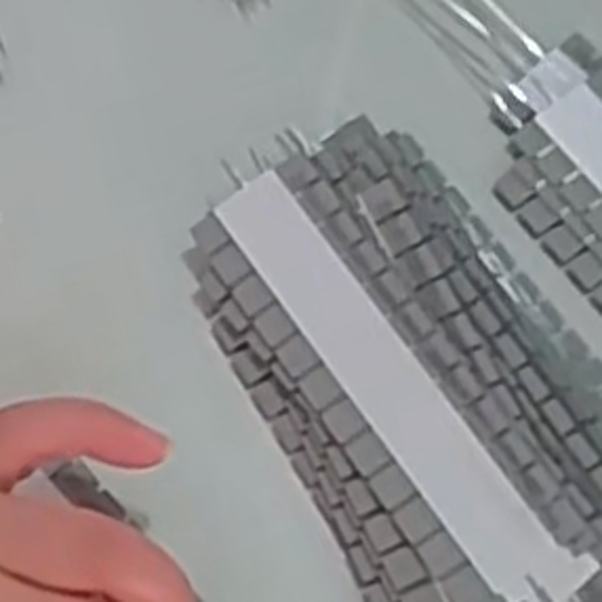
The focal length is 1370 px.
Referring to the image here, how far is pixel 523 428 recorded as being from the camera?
371mm

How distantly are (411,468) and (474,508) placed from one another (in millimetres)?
19

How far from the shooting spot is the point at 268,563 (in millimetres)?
377

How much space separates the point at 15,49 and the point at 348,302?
130mm

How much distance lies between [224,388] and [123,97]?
0.304ft

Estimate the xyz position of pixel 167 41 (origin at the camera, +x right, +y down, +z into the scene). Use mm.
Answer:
(-41, -79, 412)

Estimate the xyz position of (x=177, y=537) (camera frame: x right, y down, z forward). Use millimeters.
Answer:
(-33, 63, 370)

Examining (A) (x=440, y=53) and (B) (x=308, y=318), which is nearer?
(B) (x=308, y=318)

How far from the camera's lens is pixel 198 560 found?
37.0 cm

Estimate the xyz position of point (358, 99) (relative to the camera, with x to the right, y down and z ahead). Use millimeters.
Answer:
(18, -61, 415)

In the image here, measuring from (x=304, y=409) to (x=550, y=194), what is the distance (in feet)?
0.332

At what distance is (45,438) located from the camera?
32.9 centimetres

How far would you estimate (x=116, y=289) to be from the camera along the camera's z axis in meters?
0.393

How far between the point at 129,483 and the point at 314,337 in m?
0.064

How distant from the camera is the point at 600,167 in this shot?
414 mm

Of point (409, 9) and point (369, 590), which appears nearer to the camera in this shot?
point (369, 590)

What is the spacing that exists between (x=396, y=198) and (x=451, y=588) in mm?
105

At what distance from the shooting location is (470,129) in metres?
0.419

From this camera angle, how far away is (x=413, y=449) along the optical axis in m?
0.369

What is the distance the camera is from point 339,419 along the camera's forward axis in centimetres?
37.4
